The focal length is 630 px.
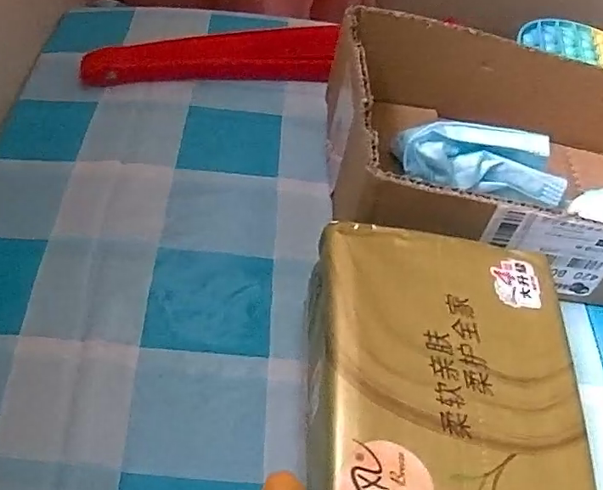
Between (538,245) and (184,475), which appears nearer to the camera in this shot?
(184,475)

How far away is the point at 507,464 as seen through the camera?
0.186m

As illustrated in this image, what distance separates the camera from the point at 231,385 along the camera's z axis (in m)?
0.259

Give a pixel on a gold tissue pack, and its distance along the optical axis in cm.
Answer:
[451,401], 19.7 cm

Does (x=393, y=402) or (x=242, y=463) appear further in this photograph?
(x=242, y=463)

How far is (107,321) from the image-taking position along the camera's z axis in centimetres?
27.1

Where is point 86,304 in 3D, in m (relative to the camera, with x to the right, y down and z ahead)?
(-0.098, 0.025, 0.276)

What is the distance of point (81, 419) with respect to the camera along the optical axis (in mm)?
239

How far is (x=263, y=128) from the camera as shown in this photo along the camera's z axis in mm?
372

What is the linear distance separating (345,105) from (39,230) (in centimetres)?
16.6

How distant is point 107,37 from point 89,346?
253mm

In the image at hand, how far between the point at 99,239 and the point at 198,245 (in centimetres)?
4.9

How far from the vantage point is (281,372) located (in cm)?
26.7

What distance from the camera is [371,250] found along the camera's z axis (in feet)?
0.775

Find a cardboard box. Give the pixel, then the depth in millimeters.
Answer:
(513, 70), 359 millimeters

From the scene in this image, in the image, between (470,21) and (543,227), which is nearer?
(543,227)

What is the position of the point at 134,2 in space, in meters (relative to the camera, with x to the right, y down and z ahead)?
(-0.162, -0.248, 0.587)

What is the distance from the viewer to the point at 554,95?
0.369 metres

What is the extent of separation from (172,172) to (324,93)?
123 millimetres
